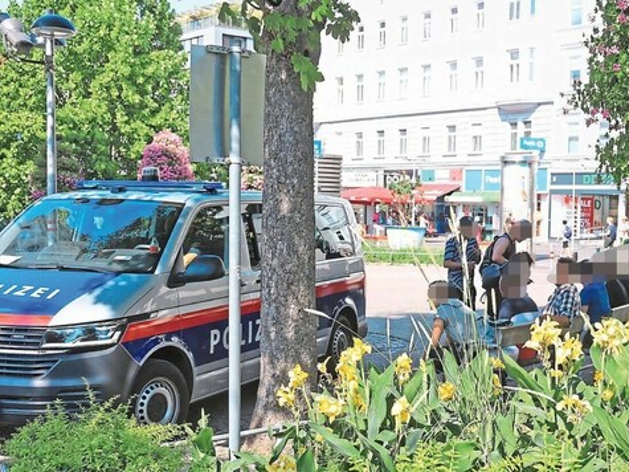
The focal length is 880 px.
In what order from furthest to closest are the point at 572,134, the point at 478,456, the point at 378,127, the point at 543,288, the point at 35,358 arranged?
the point at 378,127 > the point at 572,134 > the point at 543,288 > the point at 35,358 > the point at 478,456

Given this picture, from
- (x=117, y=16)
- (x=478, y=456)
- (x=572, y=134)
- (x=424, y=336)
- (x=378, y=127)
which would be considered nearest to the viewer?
(x=478, y=456)

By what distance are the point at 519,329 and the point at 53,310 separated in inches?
119

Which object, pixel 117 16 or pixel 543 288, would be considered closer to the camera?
pixel 543 288

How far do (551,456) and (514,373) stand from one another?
0.65m

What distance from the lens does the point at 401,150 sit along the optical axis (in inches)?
2057

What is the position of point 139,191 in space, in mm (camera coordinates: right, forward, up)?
(-1469, 7394, 373)

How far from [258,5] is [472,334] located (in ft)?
7.13

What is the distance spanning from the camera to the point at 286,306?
493 cm

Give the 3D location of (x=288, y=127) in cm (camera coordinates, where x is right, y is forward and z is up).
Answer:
(-15, 489, 60)

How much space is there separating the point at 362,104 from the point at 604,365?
51178mm

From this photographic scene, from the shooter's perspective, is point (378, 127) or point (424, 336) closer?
point (424, 336)

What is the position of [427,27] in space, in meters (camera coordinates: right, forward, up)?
(6.37, 50.33, 11.81)

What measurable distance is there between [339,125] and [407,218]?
9.57 metres

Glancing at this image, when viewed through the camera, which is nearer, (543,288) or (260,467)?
(260,467)

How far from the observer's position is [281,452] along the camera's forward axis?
3.52m

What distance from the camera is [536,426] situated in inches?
142

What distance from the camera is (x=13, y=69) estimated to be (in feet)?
111

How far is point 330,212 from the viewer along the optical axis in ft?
30.4

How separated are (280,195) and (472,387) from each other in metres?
1.66

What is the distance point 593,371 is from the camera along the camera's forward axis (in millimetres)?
4248

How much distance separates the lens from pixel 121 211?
6989 millimetres

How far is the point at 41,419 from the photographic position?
478 centimetres
